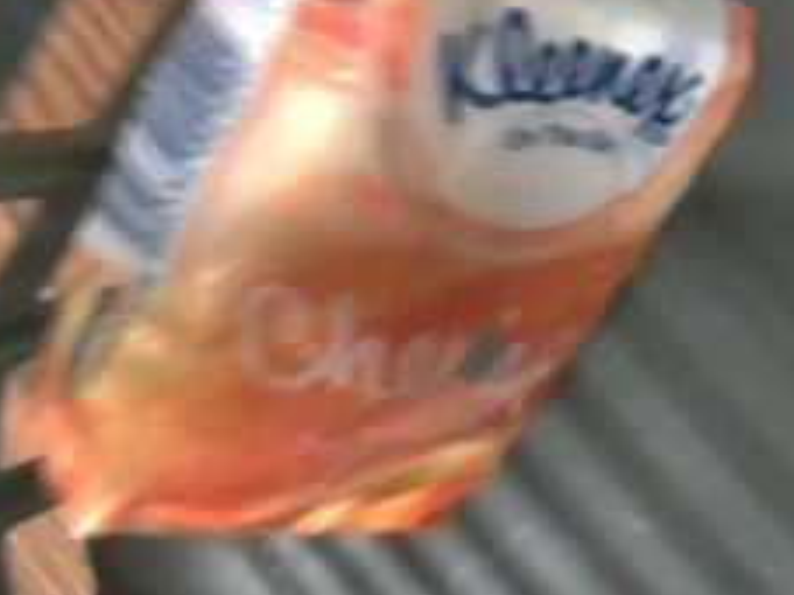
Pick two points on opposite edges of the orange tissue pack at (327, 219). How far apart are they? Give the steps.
Physical size ≈ 5.3 cm
Edge pixels: (131, 115), (573, 349)
Apparent size = √((573 − 131)² + (349 − 115)²) = 500 px
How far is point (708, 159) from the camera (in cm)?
13.3
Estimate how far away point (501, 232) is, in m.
0.11
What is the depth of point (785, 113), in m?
0.13
